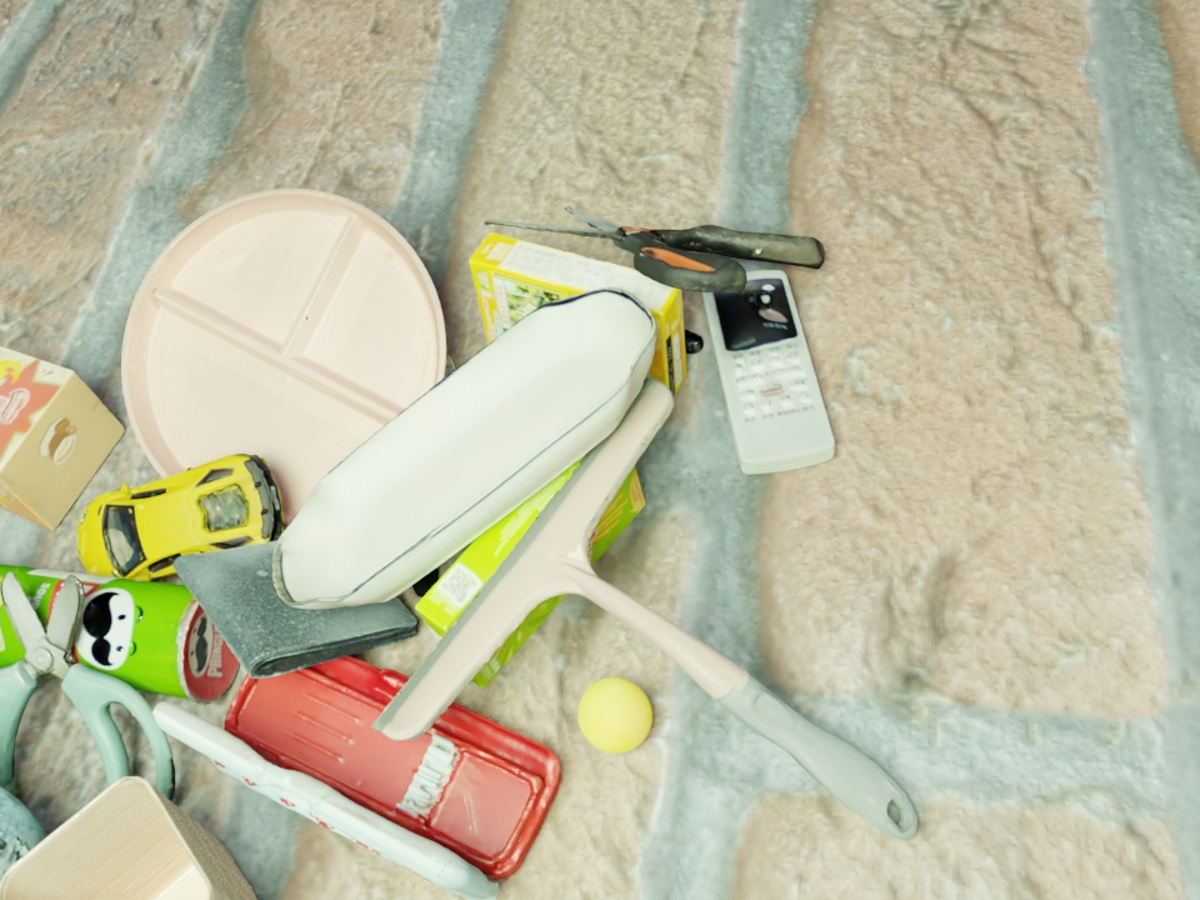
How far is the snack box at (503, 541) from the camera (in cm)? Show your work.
Edges: (642, 487), (473, 679)
Actual span across the line of sight ≈ 14.8 cm
Apparent span = sqrt((642 - 473)^2 + (679 - 487)^2) = 256 px
Focal length ≈ 1150 px
Distance from the camera = focal length * actual span / apparent span = 1150 * 14.8 / 256 = 66.5 cm
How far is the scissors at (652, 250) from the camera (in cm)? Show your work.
Edges: (489, 224), (821, 267)
Actual span across the line of sight ≈ 21.7 cm
Apparent span = sqrt((821 - 489)^2 + (267 - 224)^2) = 335 px
Distance from the camera = focal length * actual span / apparent span = 1150 * 21.7 / 335 = 74.5 cm
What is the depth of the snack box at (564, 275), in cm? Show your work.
Edges: (471, 273), (687, 332)
Actual span across the line of sight ≈ 14.6 cm
Apparent span = sqrt((687 - 471)^2 + (332 - 273)^2) = 224 px
Distance from the camera = focal length * actual span / apparent span = 1150 * 14.6 / 224 = 75.0 cm
